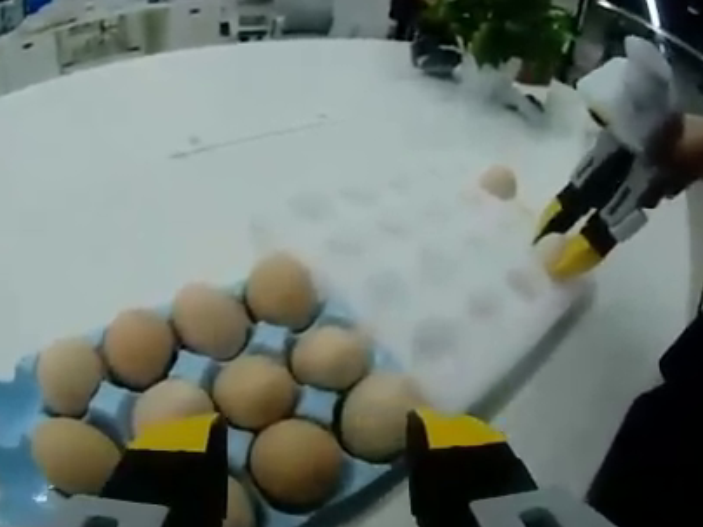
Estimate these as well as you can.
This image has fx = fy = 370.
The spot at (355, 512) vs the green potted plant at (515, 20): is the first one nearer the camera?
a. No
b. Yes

b. Yes

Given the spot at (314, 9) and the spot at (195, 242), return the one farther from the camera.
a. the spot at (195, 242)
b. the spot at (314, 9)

b. the spot at (314, 9)

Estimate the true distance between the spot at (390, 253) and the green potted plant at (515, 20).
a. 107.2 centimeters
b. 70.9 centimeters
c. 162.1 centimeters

b. 70.9 centimeters

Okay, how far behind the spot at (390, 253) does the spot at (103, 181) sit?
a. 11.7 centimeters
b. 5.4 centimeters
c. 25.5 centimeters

b. 5.4 centimeters

